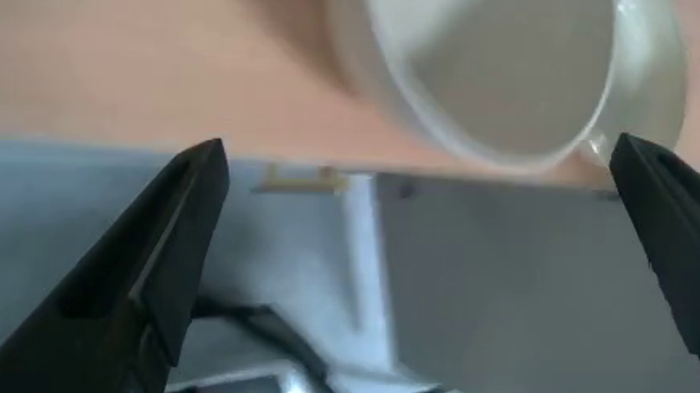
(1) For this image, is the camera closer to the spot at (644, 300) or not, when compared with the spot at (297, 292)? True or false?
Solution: true
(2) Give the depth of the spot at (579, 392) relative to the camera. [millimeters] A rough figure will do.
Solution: Looking through the camera, the spot at (579, 392) is about 683 mm away.
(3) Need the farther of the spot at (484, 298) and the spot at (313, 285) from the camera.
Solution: Of the pair the spot at (484, 298) and the spot at (313, 285), the one farther out is the spot at (313, 285).
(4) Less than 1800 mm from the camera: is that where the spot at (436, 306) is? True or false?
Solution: true
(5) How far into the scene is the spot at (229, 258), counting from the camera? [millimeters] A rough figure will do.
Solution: The spot at (229, 258) appears at a camera distance of 1022 mm.
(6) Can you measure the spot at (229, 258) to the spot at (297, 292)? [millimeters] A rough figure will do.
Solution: A straight line from the spot at (229, 258) to the spot at (297, 292) would be 171 mm long.
